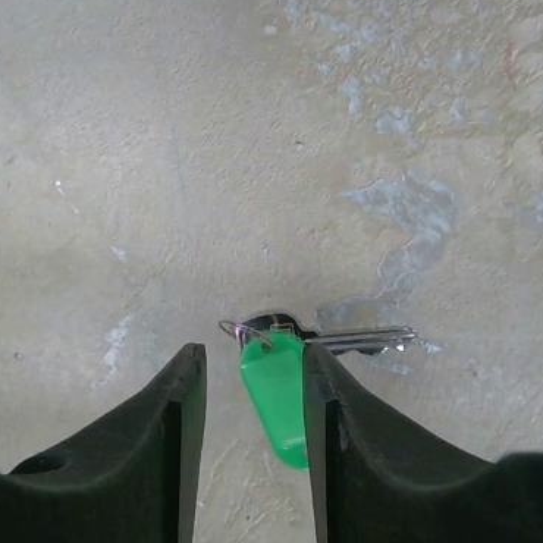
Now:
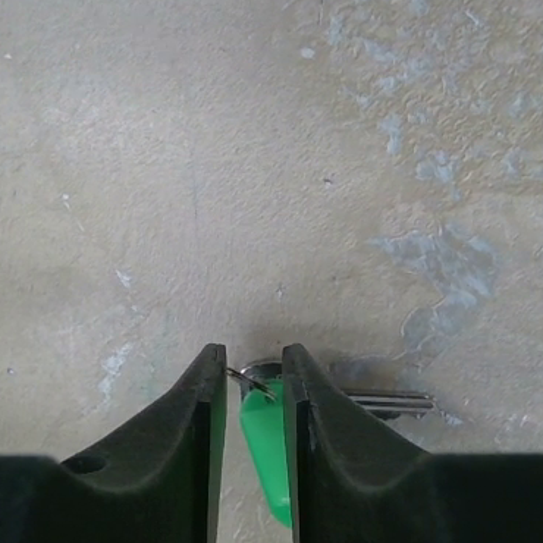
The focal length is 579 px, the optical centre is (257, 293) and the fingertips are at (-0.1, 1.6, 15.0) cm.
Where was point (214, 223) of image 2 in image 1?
[200, 193]
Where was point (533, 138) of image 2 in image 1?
[474, 87]
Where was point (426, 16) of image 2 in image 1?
out of view
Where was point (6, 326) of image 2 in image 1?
[10, 312]
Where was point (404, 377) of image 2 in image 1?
[385, 314]
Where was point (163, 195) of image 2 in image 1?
[150, 172]
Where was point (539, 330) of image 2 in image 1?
[498, 257]
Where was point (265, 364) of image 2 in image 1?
[259, 316]
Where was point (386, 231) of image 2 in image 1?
[355, 182]
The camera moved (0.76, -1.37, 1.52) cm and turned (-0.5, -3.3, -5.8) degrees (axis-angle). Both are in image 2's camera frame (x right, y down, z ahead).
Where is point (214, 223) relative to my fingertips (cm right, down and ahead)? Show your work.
Same point in image 1: (200, 193)
Lens distortion: small
Without the rotation = (200, 193) rotated by (0.5, 3.3, 5.8) degrees = (244, 185)
Shift in y = 185 - 223 = -38 px
Pixels from centre = 185 - 293 = -108 px
Depth = (focal length * move down - pixels from centre * move ahead) / shift = (579 * (-1.37) - (-108) * 1.52) / (-38) = (-793.23 - (-164.16)) / (-38) = -629.07 / (-38) = 16.6 cm
Right of the camera = (x - centre x) * depth / focal length = (214 - 257) * 16.6 / 579 = -1.2 cm
Down from the camera = (y - centre y) * depth / focal length = (223 - 293) * 16.6 / 579 = -2.0 cm
Offset = (right, down, depth) - fingertips = (-1.2, -2.0, 16.6) - (-0.1, 1.6, 15.0) = (-1.1, -3.6, 1.6) cm
If I closed now, would that point be between the fingertips? no
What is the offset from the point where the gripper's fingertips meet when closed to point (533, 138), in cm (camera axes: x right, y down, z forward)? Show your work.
Same point in image 1: (474, 87)
Lens distortion: small
Without the rotation = (474, 87) rotated by (0.5, 3.3, 5.8) degrees = (534, 101)
Shift in y = 101 - 138 = -37 px
Pixels from centre = 101 - 293 = -192 px
Depth = (focal length * move down - pixels from centre * move ahead) / shift = (579 * (-1.37) - (-192) * 1.52) / (-37) = (-793.23 - (-291.84)) / (-37) = -501.39 / (-37) = 13.6 cm
Right of the camera = (x - centre x) * depth / focal length = (533 - 257) * 13.6 / 579 = 6.5 cm
Down from the camera = (y - centre y) * depth / focal length = (138 - 293) * 13.6 / 579 = -3.6 cm
Offset = (right, down, depth) - fingertips = (6.5, -3.6, 13.6) - (-0.1, 1.6, 15.0) = (6.6, -5.2, -1.4) cm
If I closed now, would that point be between the fingertips? no
